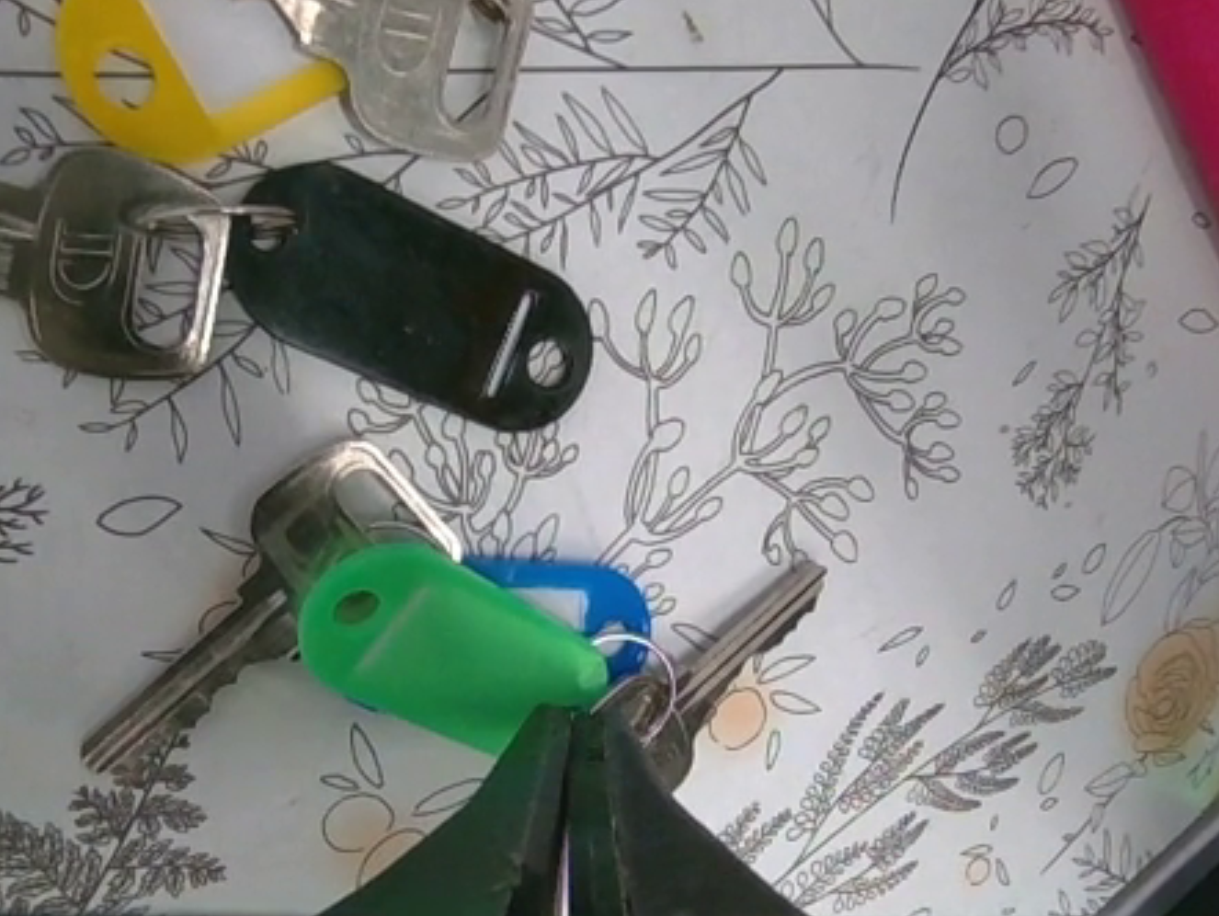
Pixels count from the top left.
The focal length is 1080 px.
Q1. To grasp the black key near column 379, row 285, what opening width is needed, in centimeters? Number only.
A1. 2.1

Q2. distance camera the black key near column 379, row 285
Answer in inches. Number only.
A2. 5.1

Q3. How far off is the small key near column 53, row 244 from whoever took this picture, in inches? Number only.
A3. 4.6

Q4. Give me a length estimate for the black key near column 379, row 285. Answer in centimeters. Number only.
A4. 4.7

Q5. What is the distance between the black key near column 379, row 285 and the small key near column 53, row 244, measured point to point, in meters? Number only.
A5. 0.036

